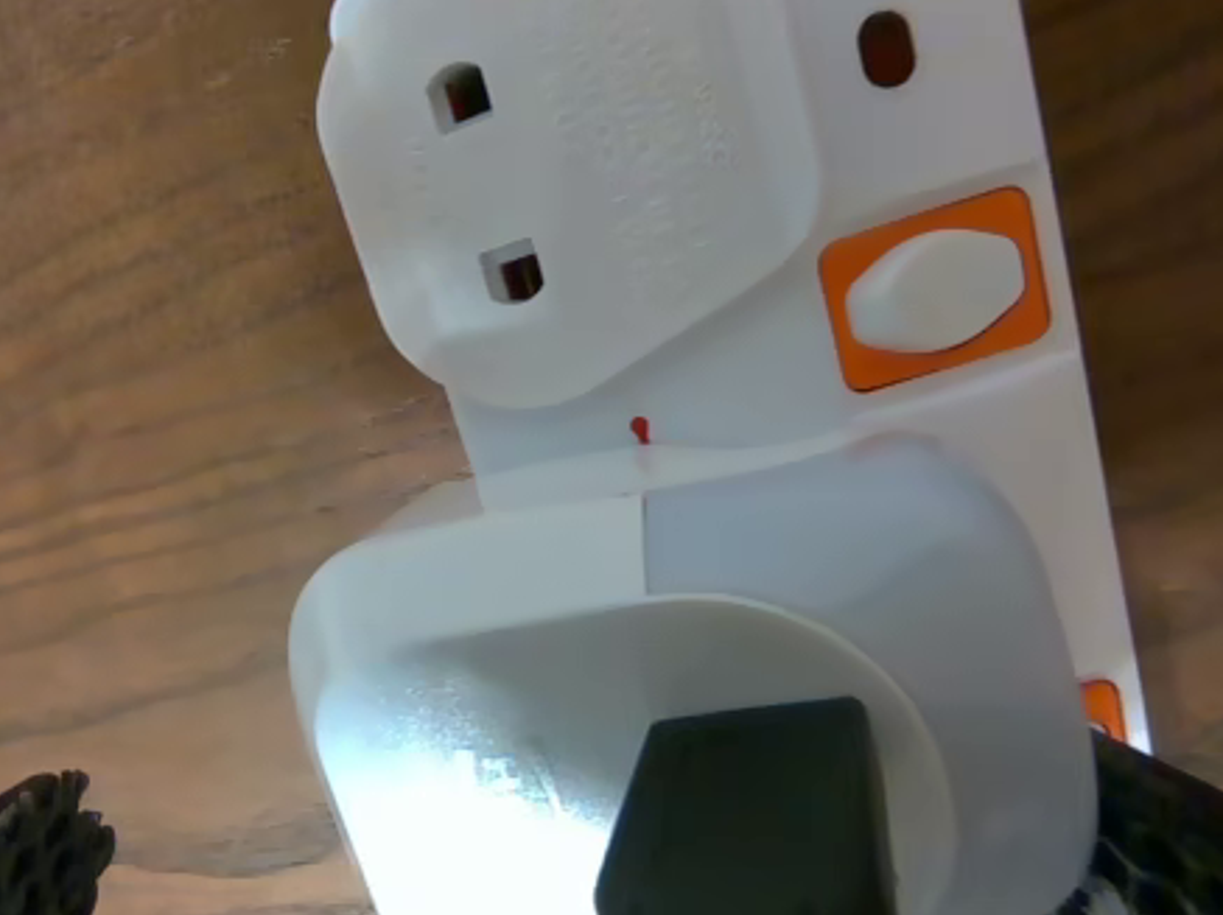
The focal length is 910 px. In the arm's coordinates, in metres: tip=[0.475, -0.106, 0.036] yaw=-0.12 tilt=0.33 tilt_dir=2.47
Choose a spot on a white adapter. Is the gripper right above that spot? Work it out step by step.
White adapter: at (698, 202)
Spot straight below the gripper: (504, 823)
Error right in the picture ~ 0.015 m
Error up in the picture ~ 0.062 m
Picture right, in the arm's axes = (cos(yaw), sin(yaw)) = (cos(-0.12), sin(-0.12)) = (0.993, -0.120)
Picture up, in the arm's axes = (-sin(yaw), cos(yaw)) = (0.120, 0.993)
Move = error right * picture right + error up * picture up = 0.015 * (0.993, -0.120) + 0.062 * (0.120, 0.993) = (0.022, 0.060) m
Target = tip + move = (0.475, -0.106) + (0.022, 0.060) = (0.497, -0.046) m
Length of the move = sqrt(0.022**2 + 0.060**2) = 0.064 m
Lined up (within 0.02 m)? 0.064 >= 0.02, so no
